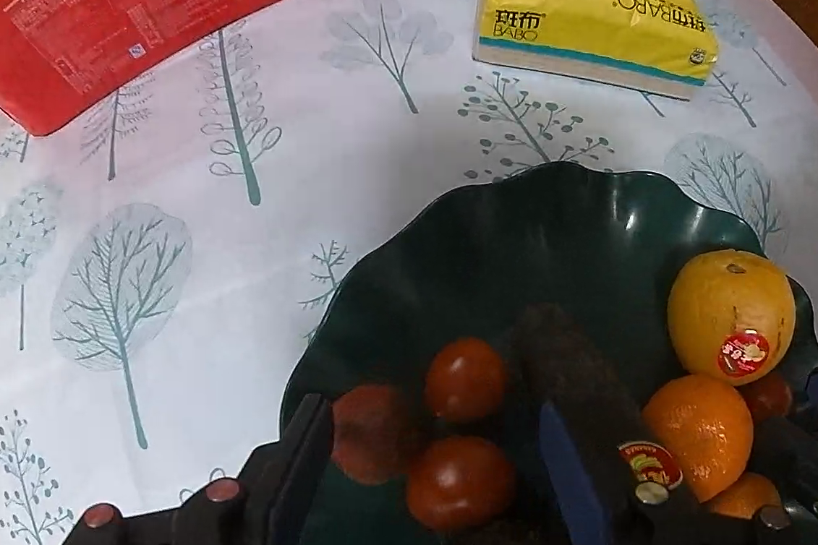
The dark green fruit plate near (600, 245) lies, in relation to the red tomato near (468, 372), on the right side of it in the image.
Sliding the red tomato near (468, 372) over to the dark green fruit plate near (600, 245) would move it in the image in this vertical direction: up.
